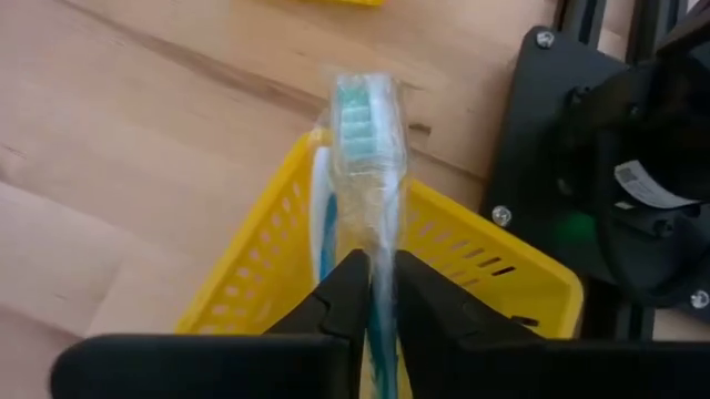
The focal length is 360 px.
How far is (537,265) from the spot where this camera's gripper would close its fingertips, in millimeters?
57

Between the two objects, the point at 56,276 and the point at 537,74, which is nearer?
the point at 56,276

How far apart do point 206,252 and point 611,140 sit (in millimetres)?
176

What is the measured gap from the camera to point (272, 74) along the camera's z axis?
7.48 inches

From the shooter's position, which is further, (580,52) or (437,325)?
(580,52)

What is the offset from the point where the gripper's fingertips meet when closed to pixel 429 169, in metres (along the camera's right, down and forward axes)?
(0.031, -0.036, 0.083)

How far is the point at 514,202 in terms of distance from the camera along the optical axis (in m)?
0.17

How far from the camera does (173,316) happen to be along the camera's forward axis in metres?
0.16

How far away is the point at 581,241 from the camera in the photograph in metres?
0.17

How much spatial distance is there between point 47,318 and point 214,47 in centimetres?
14.6

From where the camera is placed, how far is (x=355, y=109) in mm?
117

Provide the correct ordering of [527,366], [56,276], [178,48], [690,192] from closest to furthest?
[527,366]
[690,192]
[56,276]
[178,48]

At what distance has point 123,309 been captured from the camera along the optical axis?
154mm

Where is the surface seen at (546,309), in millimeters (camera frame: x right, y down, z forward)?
(70, 39, 129)

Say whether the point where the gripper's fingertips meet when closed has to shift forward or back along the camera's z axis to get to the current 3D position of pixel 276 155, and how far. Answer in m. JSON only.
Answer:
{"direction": "forward", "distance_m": 0.071}

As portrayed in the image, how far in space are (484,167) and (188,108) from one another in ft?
0.52

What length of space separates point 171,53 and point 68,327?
0.444 ft

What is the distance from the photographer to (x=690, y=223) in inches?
7.23

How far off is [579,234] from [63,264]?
0.769ft

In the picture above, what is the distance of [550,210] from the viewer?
17.2 cm

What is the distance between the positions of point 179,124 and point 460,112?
14.9cm

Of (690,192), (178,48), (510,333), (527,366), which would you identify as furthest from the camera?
(178,48)

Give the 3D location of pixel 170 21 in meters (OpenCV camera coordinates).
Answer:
(-0.095, -0.094, 0.188)

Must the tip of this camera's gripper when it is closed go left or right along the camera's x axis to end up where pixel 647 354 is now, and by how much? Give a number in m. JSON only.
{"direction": "right", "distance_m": 0.018}

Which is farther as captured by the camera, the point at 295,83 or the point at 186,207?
the point at 295,83

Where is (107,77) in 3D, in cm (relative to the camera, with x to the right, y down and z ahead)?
(-12.0, -6.1, 17.6)

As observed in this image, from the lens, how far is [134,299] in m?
0.16
